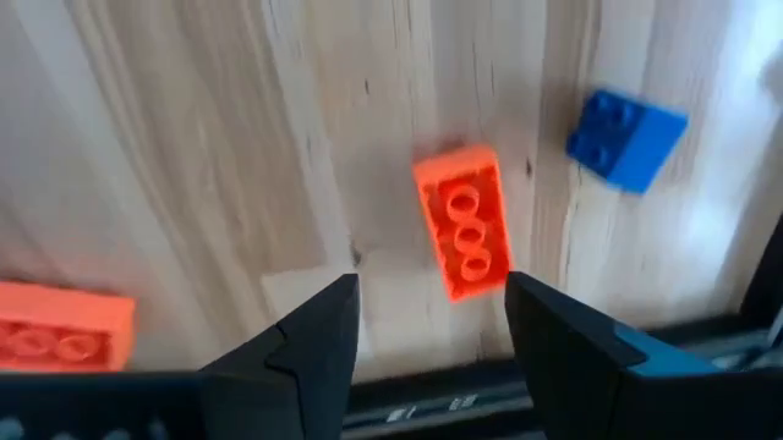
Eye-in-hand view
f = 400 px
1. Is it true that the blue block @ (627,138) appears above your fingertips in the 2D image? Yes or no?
Yes.
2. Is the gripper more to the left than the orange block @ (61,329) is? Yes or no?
No
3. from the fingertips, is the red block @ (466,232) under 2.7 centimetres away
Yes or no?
No
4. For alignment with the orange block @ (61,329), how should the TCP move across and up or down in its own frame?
It's 15.3 centimetres left and 4.6 centimetres down.
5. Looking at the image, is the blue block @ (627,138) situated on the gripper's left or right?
Pretty sure it's right.
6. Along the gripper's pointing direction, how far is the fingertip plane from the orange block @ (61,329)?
Roughly 4.3 centimetres ahead of the tips.
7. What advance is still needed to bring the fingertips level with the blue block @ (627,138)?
Roughly 5.2 centimetres ahead of the tips.
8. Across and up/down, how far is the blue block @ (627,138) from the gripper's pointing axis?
It's 7.5 centimetres right and 3.3 centimetres up in the gripper's frame.
